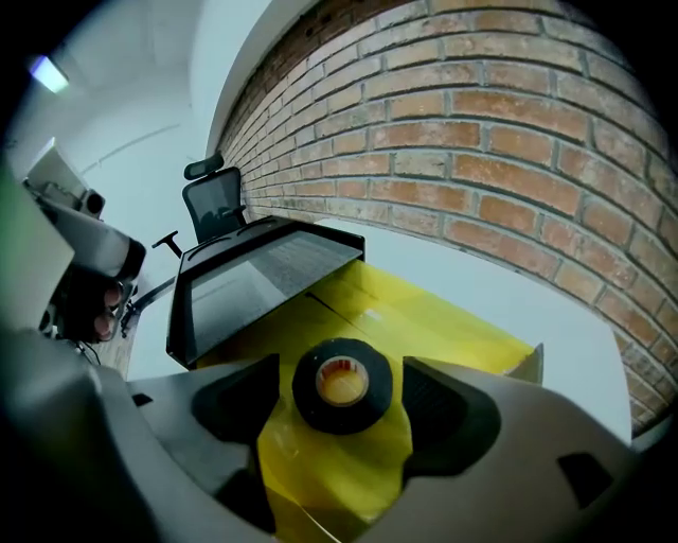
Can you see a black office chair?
yes

